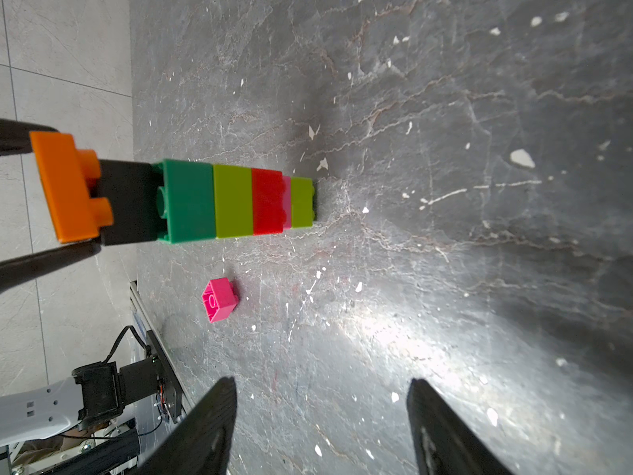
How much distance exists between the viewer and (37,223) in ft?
1.931

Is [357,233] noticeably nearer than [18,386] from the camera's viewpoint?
Yes

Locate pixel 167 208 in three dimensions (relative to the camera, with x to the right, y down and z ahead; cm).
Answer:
(-6.1, -1.1, 11.4)

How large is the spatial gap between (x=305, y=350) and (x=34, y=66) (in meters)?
0.741

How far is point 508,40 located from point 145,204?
0.527 ft

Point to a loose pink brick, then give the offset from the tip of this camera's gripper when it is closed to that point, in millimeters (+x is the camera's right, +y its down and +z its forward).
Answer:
(219,297), offset (-102, 6, 179)

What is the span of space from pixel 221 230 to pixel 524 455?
0.534 feet

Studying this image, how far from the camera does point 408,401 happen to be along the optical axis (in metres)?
0.095

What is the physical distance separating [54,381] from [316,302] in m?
0.848

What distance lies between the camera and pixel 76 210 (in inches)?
3.66

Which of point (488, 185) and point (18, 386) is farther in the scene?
point (18, 386)

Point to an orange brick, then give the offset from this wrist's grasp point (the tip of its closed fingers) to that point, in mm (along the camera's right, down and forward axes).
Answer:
[63,185], offset (-88, -67, -4)

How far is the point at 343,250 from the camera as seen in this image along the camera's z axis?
0.175 metres

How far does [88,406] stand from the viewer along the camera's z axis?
42.7cm

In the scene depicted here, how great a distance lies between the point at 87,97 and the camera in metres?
0.596

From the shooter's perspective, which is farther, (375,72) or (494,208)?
(375,72)

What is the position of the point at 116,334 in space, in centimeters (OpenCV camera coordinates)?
(-54.1, 24.7, 74.6)

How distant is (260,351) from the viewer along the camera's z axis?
261mm

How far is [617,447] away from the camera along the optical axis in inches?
3.49
